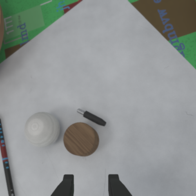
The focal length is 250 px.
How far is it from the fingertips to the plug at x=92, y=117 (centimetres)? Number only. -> 16.4
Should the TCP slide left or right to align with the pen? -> left
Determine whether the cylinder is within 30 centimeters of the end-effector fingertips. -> yes
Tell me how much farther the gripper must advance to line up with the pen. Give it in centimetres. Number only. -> 16.9
